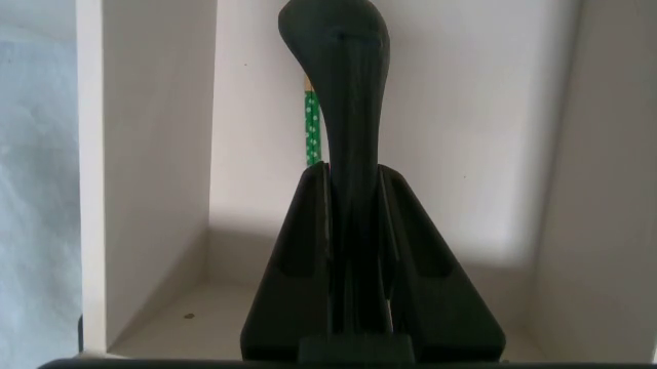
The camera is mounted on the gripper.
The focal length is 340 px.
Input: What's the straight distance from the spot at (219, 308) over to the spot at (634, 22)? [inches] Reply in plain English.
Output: The estimated distance from the spot at (634, 22) to the spot at (219, 308) is 15 inches.
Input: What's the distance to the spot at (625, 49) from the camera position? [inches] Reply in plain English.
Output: The range from the camera to the spot at (625, 49) is 8 inches.
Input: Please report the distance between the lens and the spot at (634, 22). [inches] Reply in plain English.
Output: By my estimate, the spot at (634, 22) is 8 inches from the camera.
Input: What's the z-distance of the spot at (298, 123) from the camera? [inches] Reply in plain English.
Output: The distance between the camera and the spot at (298, 123) comes out to 13 inches.
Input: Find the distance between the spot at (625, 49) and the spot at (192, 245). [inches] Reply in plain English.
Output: The spot at (625, 49) and the spot at (192, 245) sit about 15 inches from each other.
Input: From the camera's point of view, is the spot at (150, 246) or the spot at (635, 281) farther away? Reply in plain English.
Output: From the camera's viewpoint, the farther of the spot at (635, 281) and the spot at (150, 246) is the spot at (150, 246).
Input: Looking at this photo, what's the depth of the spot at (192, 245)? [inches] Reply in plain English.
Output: From the viewpoint of this photo, the spot at (192, 245) is 13 inches away.
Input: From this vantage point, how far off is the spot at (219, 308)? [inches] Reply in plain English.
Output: The depth of the spot at (219, 308) is 12 inches.
